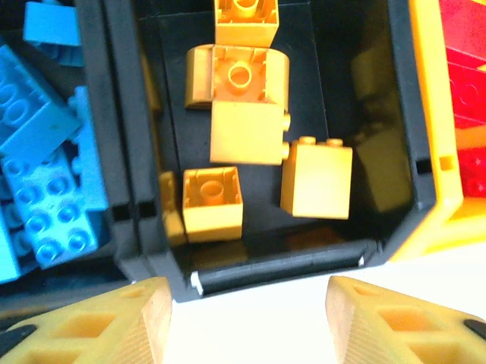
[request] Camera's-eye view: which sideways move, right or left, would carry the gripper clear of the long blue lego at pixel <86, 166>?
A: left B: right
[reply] B
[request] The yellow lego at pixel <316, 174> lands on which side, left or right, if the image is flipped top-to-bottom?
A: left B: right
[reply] B
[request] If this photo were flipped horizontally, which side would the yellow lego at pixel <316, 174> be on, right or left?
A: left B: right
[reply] A
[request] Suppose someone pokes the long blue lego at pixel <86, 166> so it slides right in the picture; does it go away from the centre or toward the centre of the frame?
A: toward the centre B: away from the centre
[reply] A
